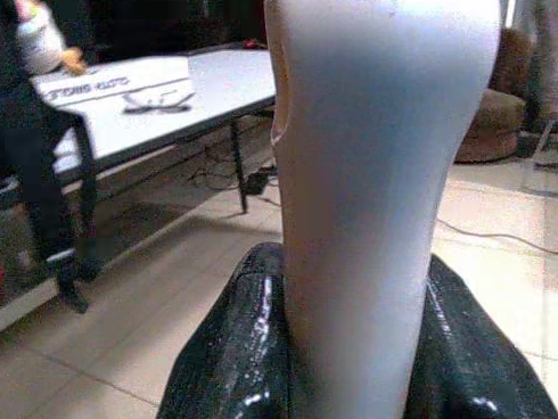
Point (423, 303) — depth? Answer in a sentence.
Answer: The depth is 6.2 cm.
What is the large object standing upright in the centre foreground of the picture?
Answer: A smooth white plastic object
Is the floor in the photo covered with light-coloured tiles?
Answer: Yes, it is.
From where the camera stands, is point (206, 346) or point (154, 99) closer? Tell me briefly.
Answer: Going with point (206, 346).
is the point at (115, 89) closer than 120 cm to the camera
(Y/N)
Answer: Y
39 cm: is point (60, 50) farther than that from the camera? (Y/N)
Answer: Y
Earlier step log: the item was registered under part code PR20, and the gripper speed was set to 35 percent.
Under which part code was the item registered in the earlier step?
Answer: The item was registered under part code PR20.
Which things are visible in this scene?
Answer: White plastic object, black gripper fingers, table, glasses, brown upholstered seat, cables, tiled floor
